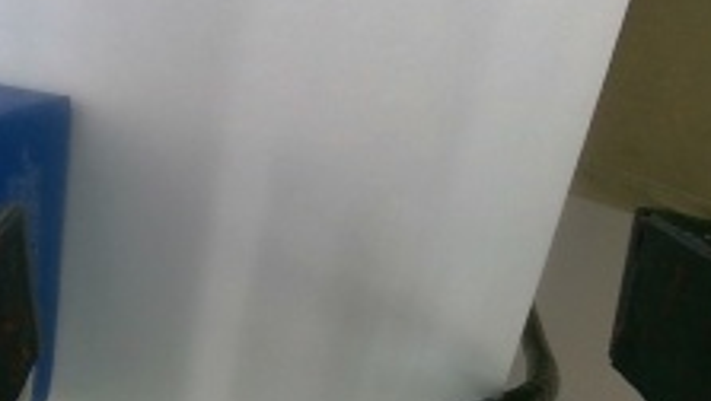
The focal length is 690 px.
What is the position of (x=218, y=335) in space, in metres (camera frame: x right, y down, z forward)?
(-0.042, 0.041, 0.207)

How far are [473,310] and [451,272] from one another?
1.4 cm

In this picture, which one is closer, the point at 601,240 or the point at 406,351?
the point at 406,351

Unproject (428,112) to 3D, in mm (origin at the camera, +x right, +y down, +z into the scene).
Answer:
(19, -24, 193)

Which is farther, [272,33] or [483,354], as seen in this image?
[483,354]

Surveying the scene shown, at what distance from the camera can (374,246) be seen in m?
0.20

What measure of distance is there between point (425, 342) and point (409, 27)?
0.09m

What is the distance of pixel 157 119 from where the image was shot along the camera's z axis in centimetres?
18.8

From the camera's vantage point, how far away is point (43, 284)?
184 mm

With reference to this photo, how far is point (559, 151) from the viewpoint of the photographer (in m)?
0.20

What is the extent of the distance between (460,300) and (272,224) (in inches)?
2.33

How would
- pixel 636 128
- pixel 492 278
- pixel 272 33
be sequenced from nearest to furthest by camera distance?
pixel 272 33 → pixel 492 278 → pixel 636 128

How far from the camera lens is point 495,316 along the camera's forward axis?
210 millimetres

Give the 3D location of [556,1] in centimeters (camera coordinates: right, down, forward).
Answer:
(5.1, -5.2, 18.8)

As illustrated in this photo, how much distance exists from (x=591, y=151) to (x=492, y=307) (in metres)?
0.16

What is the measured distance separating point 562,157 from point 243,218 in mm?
90

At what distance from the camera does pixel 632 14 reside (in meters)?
0.33

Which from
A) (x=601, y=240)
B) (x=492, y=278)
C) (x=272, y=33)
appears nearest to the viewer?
(x=272, y=33)

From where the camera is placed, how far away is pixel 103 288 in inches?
7.89

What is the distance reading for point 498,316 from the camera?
8.27 inches

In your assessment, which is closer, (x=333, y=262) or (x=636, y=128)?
(x=333, y=262)

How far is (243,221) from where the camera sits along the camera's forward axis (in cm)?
19.8

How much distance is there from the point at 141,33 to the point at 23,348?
4.40 inches
